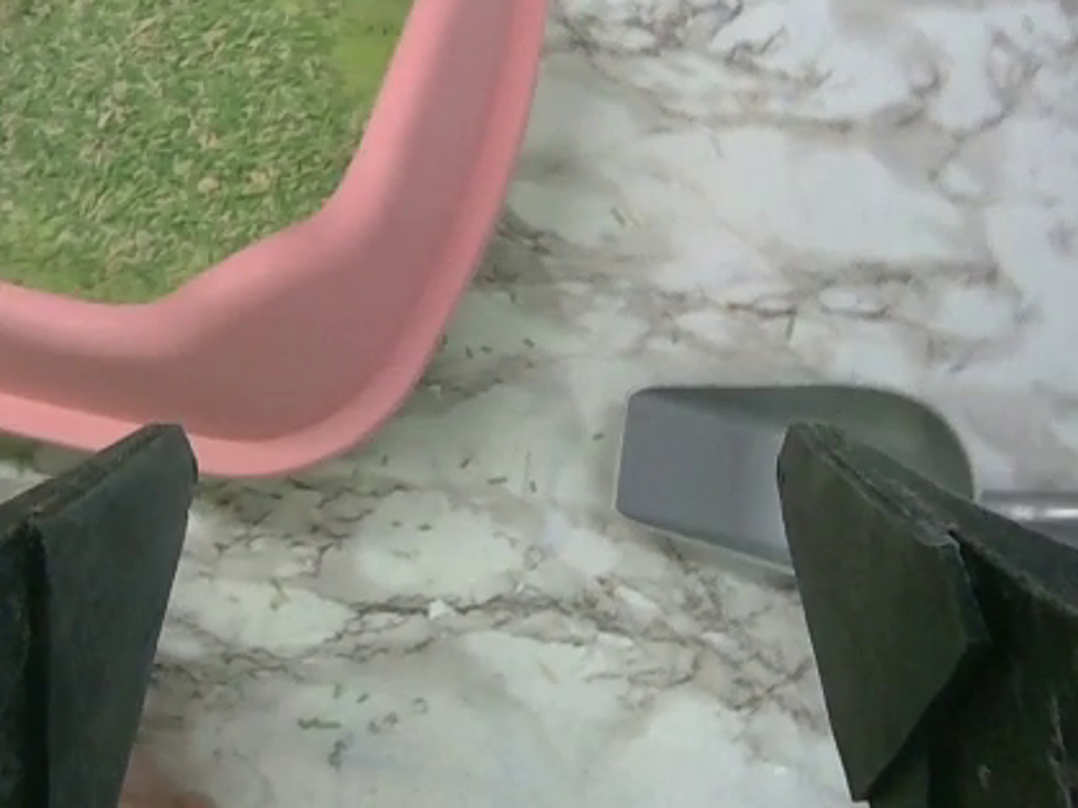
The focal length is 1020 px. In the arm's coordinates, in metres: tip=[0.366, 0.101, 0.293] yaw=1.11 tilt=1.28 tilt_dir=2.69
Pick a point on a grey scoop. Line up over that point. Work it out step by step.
Grey scoop: pixel (706, 467)
Spot straight below the gripper: (511, 632)
Offset right in the picture ~ 0.079 m
Offset up in the picture ~ 0.061 m
Picture right, in the arm's axes = (cos(yaw), sin(yaw)) = (cos(1.11), sin(1.11)) = (0.445, 0.896)
Picture up, in the arm's axes = (-sin(yaw), cos(yaw)) = (-0.896, 0.445)
Move = offset right * picture right + offset up * picture up = 0.079 * (0.445, 0.896) + 0.061 * (-0.896, 0.445) = (-0.020, 0.098) m
New position = tip + move = (0.366, 0.101) + (-0.020, 0.098) = (0.346, 0.199) m
Distance to move = sqrt((-0.020)**2 + 0.098**2) = 0.100 m
Lined up before the move (within 0.02 m)? 0.100 >= 0.02, so no
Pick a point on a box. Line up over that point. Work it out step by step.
Box: pixel (351, 317)
Spot straight below the gripper: (511, 632)
Offset right in the picture ~ -0.048 m
Offset up in the picture ~ 0.083 m
Picture right, in the arm's axes = (cos(yaw), sin(yaw)) = (cos(1.11), sin(1.11)) = (0.445, 0.896)
Picture up, in the arm's axes = (-sin(yaw), cos(yaw)) = (-0.896, 0.445)
Move = offset right * picture right + offset up * picture up = -0.048 * (0.445, 0.896) + 0.083 * (-0.896, 0.445) = (-0.096, -0.006) m
New position = tip + move = (0.366, 0.101) + (-0.096, -0.006) = (0.270, 0.095) m
Distance to move = sqrt((-0.096)**2 + (-0.006)**2) = 0.096 m
Lined up before the move (within 0.02 m)? 0.096 >= 0.02, so no
